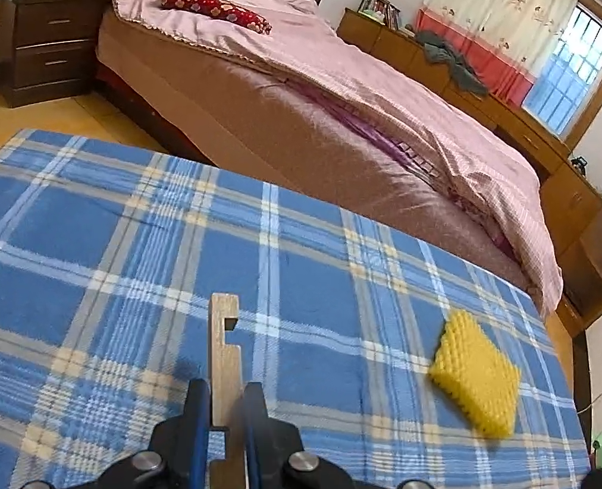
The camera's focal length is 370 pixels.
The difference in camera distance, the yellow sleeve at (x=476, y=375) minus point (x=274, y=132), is -29.0 inches.
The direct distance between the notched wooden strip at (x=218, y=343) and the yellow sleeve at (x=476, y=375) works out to 7.0 inches.
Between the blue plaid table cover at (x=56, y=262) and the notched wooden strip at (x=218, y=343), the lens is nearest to the notched wooden strip.
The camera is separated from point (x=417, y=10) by 115.1 inches.
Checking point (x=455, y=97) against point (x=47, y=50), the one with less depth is point (x=47, y=50).
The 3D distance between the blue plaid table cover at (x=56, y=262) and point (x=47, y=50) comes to 60.6 inches.
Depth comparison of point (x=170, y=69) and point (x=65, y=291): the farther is point (x=170, y=69).
